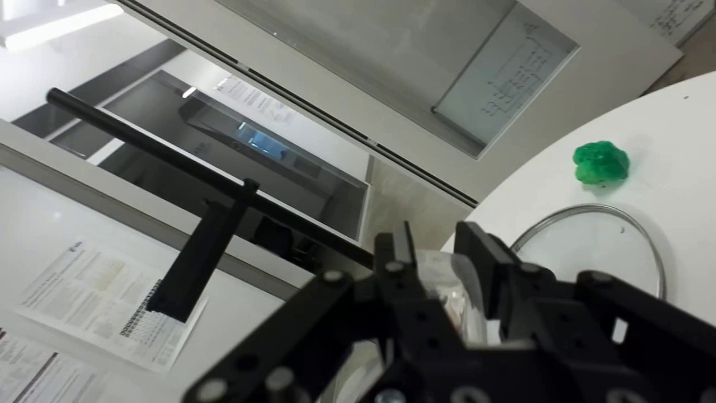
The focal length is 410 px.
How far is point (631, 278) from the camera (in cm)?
40.8
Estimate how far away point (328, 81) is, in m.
1.782
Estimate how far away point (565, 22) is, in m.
1.537
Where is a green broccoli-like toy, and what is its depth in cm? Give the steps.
Location: (600, 160)
Edges: (597, 141), (604, 181)
Size in the image = √((604 − 597)² + (181 − 141)²) = 41 px
Real size ≈ 5.2 cm
Depth = focal length × real size ÷ size in the image = 410 × 5.2 ÷ 41 = 52.0 cm
